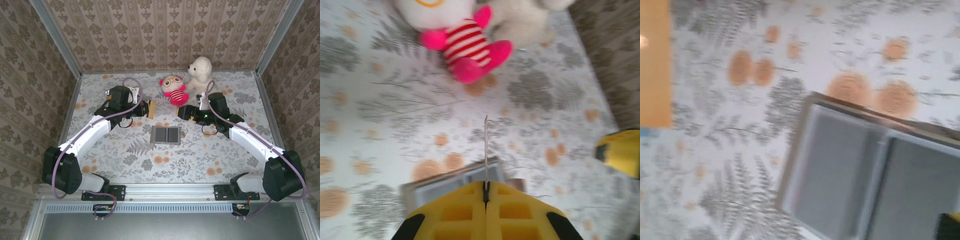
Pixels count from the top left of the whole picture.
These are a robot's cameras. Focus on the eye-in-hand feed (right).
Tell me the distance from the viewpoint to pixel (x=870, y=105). About 28.8cm
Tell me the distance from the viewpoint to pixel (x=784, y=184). About 32.2cm
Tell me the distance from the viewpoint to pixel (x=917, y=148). About 25.0cm
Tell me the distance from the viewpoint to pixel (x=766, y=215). About 34.9cm
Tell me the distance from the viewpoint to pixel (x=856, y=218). About 27.4cm
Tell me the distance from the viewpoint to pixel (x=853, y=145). About 28.0cm
